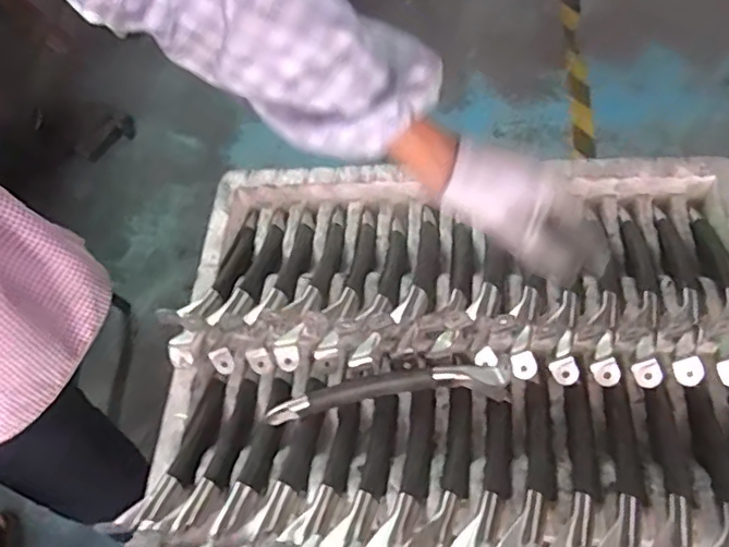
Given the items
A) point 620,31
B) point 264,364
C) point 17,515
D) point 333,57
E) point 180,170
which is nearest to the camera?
point 333,57

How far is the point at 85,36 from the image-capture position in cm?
167.7

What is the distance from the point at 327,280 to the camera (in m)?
0.633

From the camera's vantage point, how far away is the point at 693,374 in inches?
21.21

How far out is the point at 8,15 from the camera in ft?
5.471

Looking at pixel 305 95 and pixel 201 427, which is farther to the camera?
pixel 201 427

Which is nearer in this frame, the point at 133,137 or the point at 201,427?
the point at 201,427

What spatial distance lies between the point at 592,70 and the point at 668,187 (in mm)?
990

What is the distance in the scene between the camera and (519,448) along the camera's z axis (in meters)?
0.540

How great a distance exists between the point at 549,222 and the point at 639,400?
209 millimetres

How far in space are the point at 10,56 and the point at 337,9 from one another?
1.616m

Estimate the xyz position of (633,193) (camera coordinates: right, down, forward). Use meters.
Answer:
(0.283, -0.084, 0.667)

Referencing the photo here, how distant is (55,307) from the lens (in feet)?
2.034

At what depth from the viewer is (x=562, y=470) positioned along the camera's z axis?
20.26 inches

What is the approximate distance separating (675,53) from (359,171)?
4.123 ft

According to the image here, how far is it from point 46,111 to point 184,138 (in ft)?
1.460

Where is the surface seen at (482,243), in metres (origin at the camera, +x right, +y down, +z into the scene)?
(0.121, -0.031, 0.654)

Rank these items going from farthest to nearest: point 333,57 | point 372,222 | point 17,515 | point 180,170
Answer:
point 180,170
point 17,515
point 372,222
point 333,57

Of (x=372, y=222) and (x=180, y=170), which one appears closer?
(x=372, y=222)

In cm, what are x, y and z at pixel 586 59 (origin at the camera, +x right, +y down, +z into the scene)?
(54.8, -52.8, 156.5)

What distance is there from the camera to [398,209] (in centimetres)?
72.0

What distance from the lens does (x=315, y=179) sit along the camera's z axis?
0.701 m

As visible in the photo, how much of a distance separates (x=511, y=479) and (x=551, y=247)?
0.195 m
